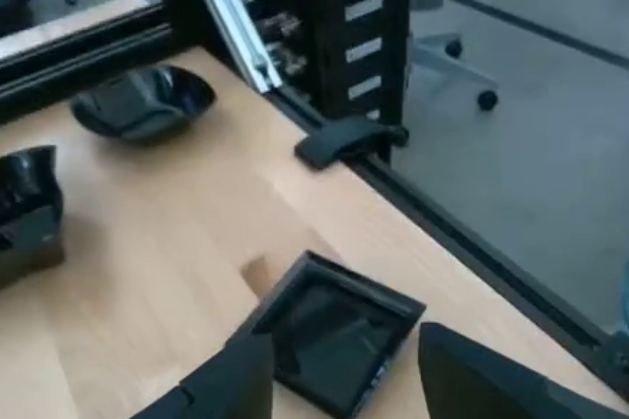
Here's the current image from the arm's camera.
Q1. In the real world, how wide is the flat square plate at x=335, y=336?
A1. I'd put it at 6.1 centimeters.

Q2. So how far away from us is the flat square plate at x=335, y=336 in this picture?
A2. That's 19.6 centimeters.

